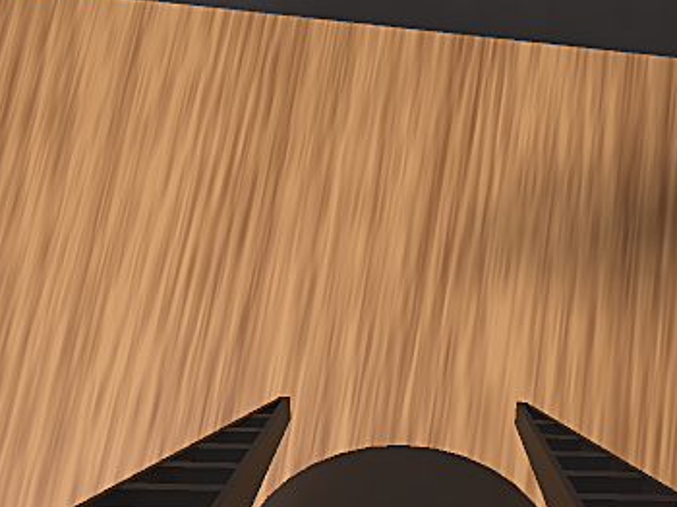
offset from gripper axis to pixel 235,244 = Left by 4.2 in; up by 1.8 in
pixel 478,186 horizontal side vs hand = Right
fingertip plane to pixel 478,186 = 5.3 in
